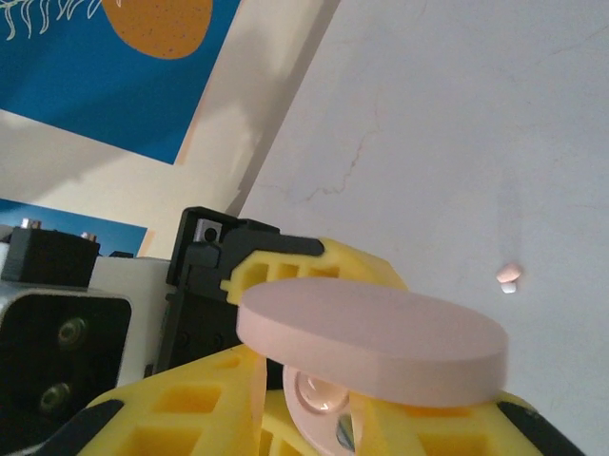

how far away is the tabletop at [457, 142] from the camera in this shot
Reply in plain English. The camera's distance to the tabletop at [457, 142] comes out to 40.7cm.
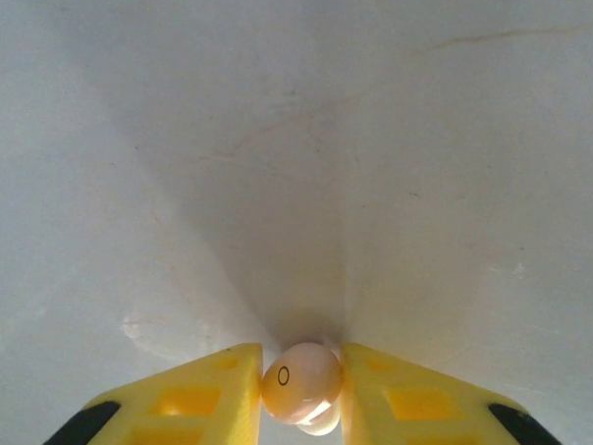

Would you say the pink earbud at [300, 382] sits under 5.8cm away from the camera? no
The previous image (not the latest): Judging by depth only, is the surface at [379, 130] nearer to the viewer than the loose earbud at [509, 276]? no
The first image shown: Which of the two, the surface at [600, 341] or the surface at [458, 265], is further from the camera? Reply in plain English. In terms of distance to the camera, between the surface at [600, 341] and the surface at [458, 265] the larger belongs to the surface at [458, 265].
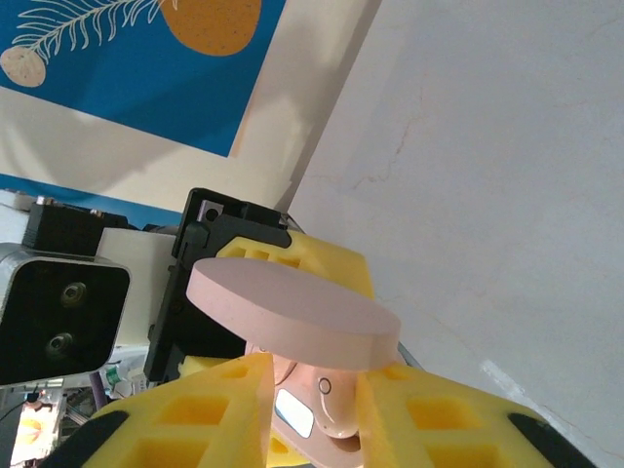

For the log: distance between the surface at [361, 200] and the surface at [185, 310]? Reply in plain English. The segment joining the surface at [361, 200] and the surface at [185, 310] has a length of 42.6cm.
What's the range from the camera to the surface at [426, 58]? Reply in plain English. The range from the camera to the surface at [426, 58] is 51.0cm.
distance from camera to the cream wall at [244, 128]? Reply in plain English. The depth of the cream wall at [244, 128] is 67.9cm.
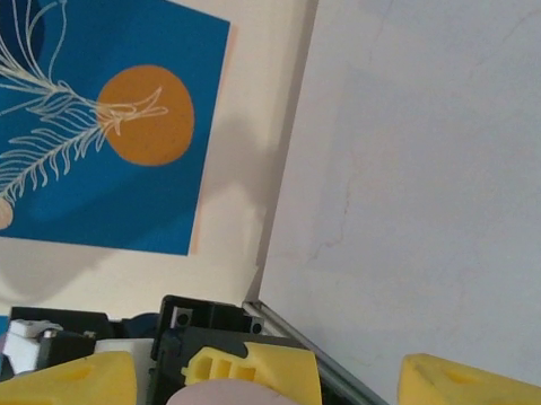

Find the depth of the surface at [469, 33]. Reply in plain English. The depth at the surface at [469, 33] is 46.9cm.
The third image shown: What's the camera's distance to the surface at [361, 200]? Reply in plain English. Measured from the camera, the surface at [361, 200] is 56.3cm away.
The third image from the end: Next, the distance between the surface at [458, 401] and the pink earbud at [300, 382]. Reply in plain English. The estimated distance from the pink earbud at [300, 382] to the surface at [458, 401] is 3.2cm.
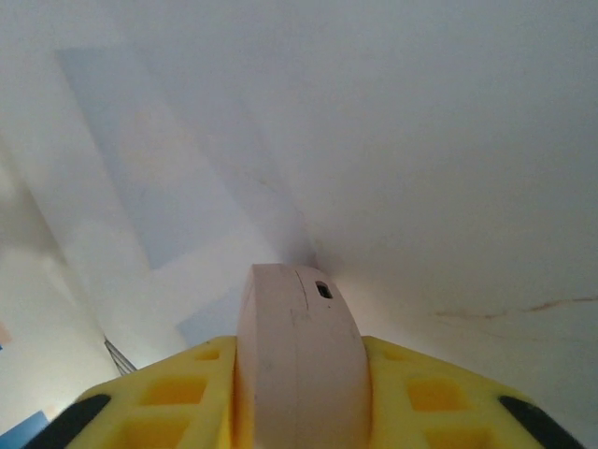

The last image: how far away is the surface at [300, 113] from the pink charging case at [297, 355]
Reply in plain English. The distance from the pink charging case at [297, 355] to the surface at [300, 113] is 5.7cm.
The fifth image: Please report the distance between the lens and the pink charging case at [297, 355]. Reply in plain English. Seen from the camera, the pink charging case at [297, 355] lies at a depth of 7.1cm.
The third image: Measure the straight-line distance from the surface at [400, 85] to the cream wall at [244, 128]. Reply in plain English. A straight line from the surface at [400, 85] to the cream wall at [244, 128] would be 28.0cm long.
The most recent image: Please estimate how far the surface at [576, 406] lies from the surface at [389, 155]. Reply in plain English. Taking depth into account, the surface at [576, 406] and the surface at [389, 155] are 6.1cm apart.
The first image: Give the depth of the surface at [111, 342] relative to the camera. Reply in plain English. The z-distance from the camera to the surface at [111, 342] is 11.1cm.
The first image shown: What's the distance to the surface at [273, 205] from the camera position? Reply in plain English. In camera coordinates, the surface at [273, 205] has a depth of 62.3cm.
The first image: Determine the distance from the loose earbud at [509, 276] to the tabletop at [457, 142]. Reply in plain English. A string stretched from the loose earbud at [509, 276] to the tabletop at [457, 142] would measure 15.6cm.
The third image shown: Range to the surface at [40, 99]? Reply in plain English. From the lens, the surface at [40, 99] is about 53.4cm away.
